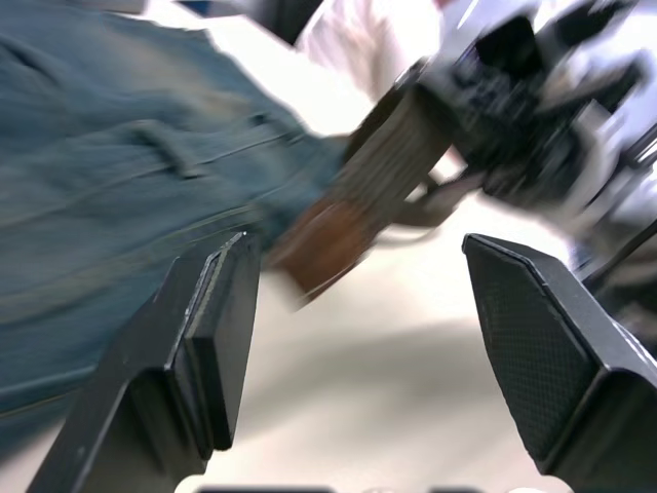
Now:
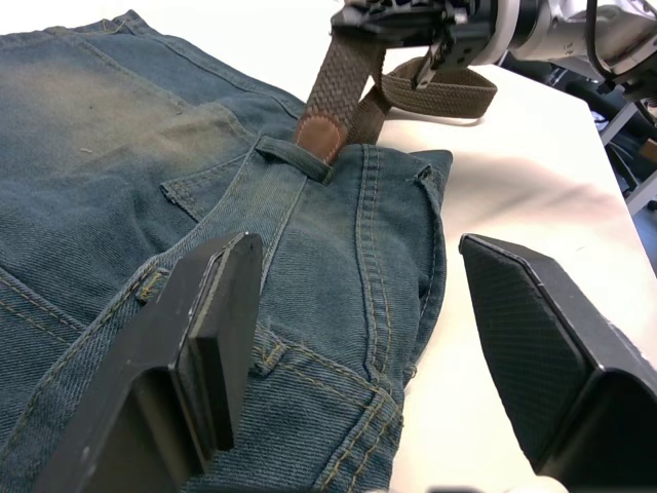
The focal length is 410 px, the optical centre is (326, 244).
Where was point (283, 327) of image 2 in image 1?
hidden
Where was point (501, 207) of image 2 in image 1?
hidden
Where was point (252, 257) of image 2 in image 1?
on the gripper
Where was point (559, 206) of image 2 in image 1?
hidden
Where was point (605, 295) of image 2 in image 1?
hidden
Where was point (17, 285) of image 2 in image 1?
out of view
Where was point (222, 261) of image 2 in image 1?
on the gripper
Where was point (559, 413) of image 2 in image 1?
on the gripper
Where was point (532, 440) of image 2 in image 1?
on the gripper
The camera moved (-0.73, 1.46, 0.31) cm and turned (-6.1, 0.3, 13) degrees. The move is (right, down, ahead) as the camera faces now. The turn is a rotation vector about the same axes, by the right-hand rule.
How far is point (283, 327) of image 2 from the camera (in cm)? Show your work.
Match in image 1: hidden, so can't triangulate
Estimated depth ≈ 16.3 cm
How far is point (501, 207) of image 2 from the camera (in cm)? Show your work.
Match in image 1: hidden, so can't triangulate
Estimated depth ≈ 30.3 cm
